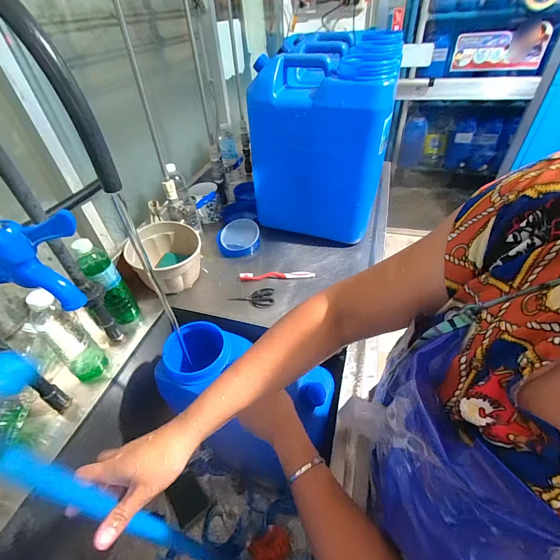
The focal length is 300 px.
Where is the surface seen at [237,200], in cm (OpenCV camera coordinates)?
(-14.5, -27.0, 102.1)

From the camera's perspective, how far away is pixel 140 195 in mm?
866

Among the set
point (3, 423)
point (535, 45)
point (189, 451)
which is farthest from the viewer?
point (535, 45)

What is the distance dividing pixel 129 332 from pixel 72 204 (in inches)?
11.87

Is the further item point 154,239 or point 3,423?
point 154,239

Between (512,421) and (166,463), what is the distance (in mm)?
303

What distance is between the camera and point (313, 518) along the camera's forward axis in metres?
0.321

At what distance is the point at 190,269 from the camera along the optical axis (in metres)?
0.701

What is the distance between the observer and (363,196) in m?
0.735

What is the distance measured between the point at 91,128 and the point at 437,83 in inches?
76.93

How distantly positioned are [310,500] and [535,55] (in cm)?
226.7

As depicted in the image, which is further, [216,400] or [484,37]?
[484,37]

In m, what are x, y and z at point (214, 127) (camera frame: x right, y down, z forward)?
(-0.238, -0.559, 1.101)

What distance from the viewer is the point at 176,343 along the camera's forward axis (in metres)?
0.552

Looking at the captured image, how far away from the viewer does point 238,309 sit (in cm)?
68.7

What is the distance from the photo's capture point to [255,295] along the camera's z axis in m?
0.712

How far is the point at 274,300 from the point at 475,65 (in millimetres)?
1821

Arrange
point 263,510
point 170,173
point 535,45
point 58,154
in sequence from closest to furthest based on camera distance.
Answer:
point 58,154 → point 263,510 → point 170,173 → point 535,45

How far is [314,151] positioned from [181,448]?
616 millimetres

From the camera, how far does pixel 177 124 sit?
1.088 metres

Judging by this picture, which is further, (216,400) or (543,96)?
(543,96)

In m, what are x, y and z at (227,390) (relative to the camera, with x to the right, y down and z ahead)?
(-0.059, 0.125, 0.342)

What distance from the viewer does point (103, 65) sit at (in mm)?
878
